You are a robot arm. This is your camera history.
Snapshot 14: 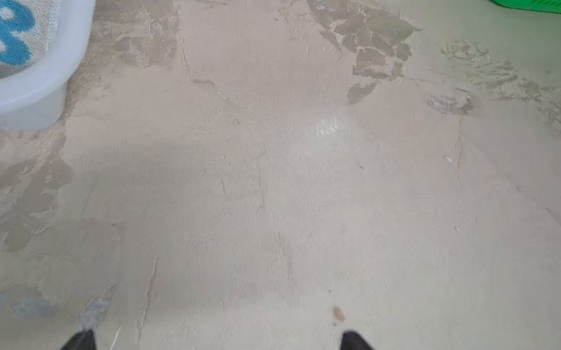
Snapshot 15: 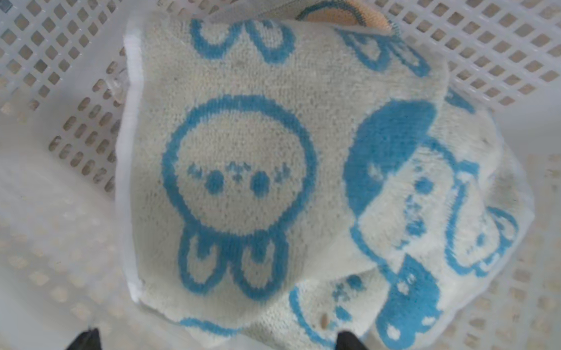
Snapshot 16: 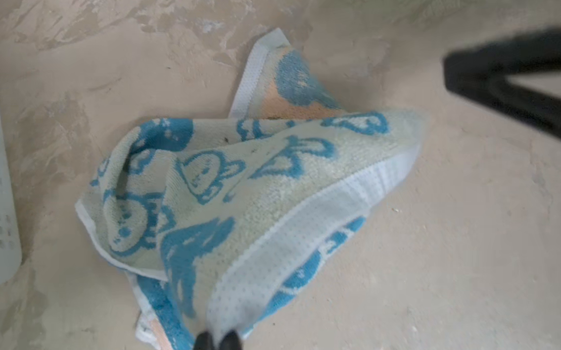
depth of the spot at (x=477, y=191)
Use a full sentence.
The camera sees the spot at (x=477, y=191) at a depth of 26.1 cm.
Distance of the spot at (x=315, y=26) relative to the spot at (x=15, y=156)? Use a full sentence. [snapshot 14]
Between the spot at (x=15, y=156) and the spot at (x=315, y=26), the distance is 26.1 cm.
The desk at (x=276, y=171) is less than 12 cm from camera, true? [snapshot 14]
no
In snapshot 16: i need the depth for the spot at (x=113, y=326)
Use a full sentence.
The scene depth at the spot at (x=113, y=326) is 26.1 cm.
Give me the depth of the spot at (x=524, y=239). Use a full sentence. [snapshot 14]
From where the picture was taken, the spot at (x=524, y=239) is about 30.5 cm away.
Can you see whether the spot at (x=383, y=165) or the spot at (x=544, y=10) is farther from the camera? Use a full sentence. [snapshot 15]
Checking the spot at (x=383, y=165) against the spot at (x=544, y=10), the farther from the camera turns out to be the spot at (x=544, y=10).
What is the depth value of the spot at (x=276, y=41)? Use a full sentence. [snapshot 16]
Judging by eye, the spot at (x=276, y=41) is 27.1 cm from the camera.
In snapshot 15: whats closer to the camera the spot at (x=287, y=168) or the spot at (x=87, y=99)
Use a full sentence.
Between the spot at (x=287, y=168) and the spot at (x=87, y=99), the one that comes first in depth is the spot at (x=287, y=168).
